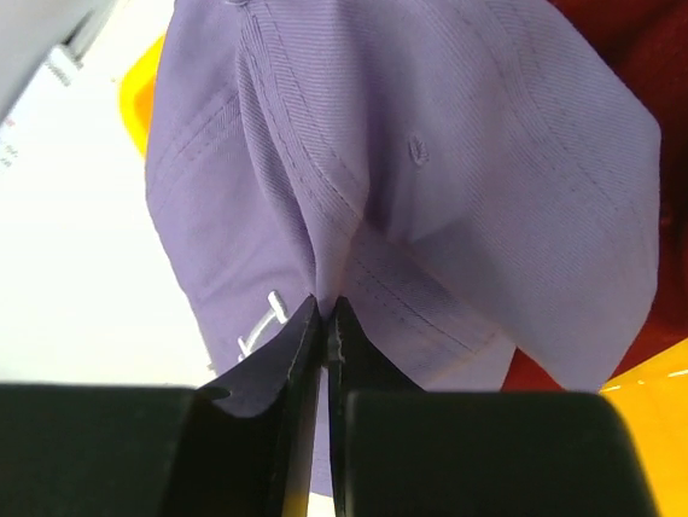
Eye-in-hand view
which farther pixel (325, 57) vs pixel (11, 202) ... pixel (11, 202)
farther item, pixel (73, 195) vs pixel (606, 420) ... pixel (73, 195)
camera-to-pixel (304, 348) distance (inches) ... 3.9
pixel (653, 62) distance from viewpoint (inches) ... 4.6
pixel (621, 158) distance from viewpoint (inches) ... 4.5
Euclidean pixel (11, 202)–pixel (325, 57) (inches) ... 15.5
